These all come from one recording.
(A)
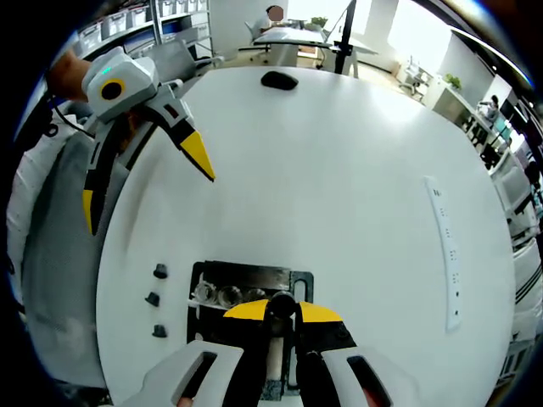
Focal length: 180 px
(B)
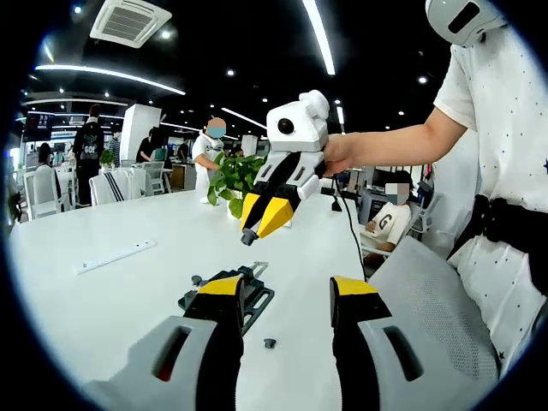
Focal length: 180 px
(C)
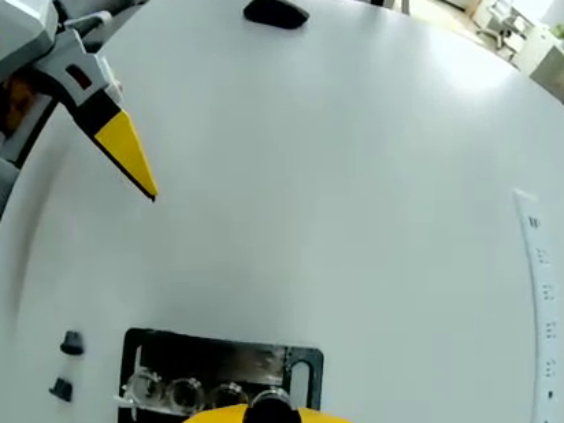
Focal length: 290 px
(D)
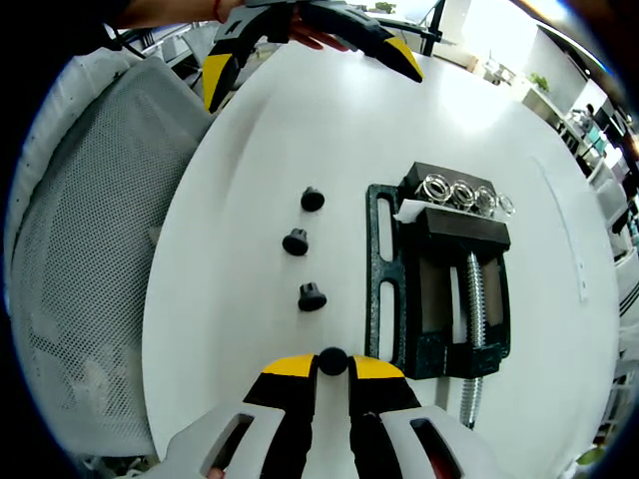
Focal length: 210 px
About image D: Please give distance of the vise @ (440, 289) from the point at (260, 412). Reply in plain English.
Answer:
The distance is about 12.0 centimetres.
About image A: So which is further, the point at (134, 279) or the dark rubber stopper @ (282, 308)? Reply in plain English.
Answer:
The point at (134, 279), I'd say.
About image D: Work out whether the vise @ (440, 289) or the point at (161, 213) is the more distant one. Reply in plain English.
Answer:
The point at (161, 213).
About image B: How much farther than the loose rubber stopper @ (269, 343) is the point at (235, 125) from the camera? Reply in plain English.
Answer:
That's about 536.0 centimetres.
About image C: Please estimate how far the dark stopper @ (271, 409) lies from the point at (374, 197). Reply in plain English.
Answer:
About 18.8 centimetres, straight-line.
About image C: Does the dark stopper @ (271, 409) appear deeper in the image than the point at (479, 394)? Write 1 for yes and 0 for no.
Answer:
0
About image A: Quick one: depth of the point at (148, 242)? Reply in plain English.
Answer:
The camera is 20.0 centimetres from the point at (148, 242).
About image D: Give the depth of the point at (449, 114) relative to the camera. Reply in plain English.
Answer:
I'd say 24.2 centimetres.
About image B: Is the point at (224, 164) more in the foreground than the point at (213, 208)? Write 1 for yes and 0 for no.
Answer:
1
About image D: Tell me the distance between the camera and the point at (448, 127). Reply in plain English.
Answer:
Estimated at 22.7 centimetres.
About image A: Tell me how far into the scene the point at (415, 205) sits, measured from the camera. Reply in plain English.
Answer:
It's roughly 24.4 centimetres from the lens.
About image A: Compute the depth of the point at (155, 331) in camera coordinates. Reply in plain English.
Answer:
The camera is 14.2 centimetres from the point at (155, 331).
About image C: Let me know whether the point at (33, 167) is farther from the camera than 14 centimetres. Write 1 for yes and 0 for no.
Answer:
1
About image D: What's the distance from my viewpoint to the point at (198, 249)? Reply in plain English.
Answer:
I'd estimate 15.5 centimetres.
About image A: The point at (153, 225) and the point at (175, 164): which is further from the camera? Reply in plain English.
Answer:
The more distant is the point at (175, 164).
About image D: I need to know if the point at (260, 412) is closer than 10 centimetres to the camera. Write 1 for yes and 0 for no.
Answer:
1
